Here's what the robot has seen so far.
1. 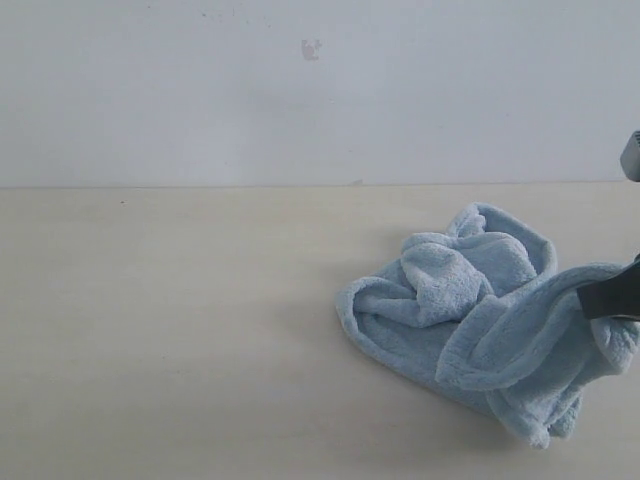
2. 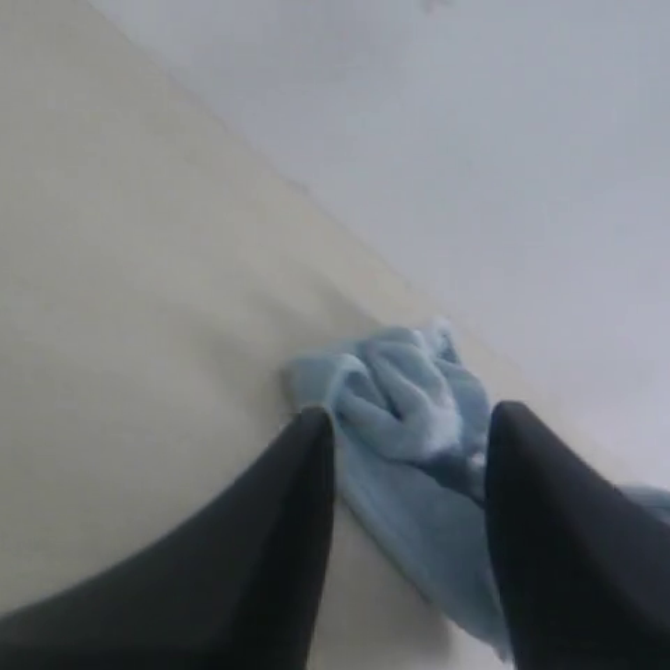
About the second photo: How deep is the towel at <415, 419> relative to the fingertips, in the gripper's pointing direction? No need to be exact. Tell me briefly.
0.37 m along the approach axis.
